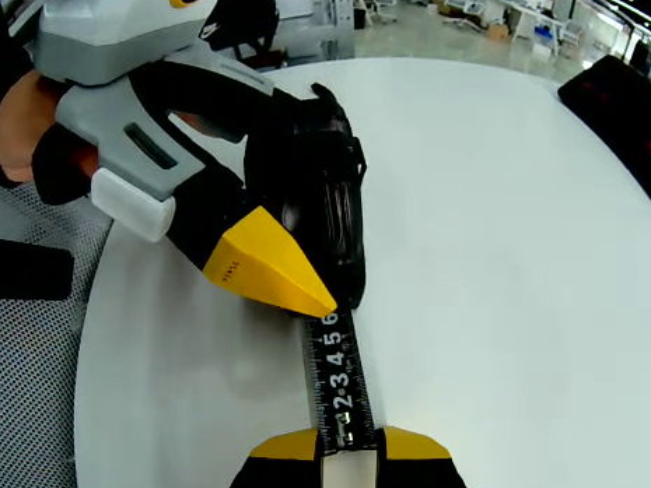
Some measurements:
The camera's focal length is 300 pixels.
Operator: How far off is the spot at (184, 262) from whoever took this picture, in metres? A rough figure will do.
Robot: I'd say 0.19 m.
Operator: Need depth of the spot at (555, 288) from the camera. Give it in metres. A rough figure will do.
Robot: It's 0.14 m away.
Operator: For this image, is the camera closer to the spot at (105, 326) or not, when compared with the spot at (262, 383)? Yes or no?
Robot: no
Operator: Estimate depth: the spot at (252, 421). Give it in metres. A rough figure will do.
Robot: Depth: 0.12 m.
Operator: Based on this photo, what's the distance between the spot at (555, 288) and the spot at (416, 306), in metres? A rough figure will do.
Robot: About 0.09 m apart.
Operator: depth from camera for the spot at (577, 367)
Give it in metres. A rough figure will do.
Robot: 0.11 m.
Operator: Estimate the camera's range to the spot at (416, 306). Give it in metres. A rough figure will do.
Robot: Maybe 0.15 m.
